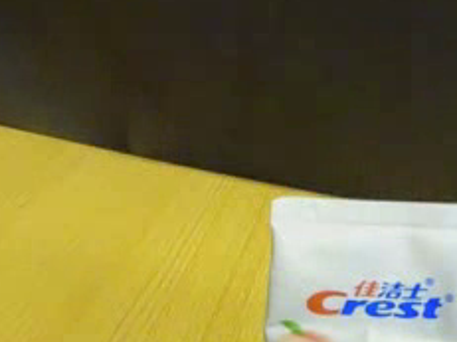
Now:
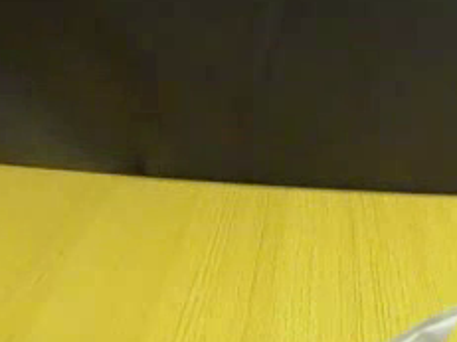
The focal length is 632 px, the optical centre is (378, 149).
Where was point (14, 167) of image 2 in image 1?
out of view
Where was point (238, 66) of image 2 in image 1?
[248, 24]
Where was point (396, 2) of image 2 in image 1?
out of view
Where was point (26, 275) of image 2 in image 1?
out of view
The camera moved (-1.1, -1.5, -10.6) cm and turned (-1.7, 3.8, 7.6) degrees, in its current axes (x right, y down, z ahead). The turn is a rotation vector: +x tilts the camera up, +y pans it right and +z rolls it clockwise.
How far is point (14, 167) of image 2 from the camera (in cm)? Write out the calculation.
In image 1: out of view, so can't triangulate
Estimated depth ≈ 54.7 cm
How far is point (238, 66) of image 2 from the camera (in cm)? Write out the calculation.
In image 1: (248, 24)
Lens distortion: too large to triangulate
Estimated depth ≈ 49.8 cm
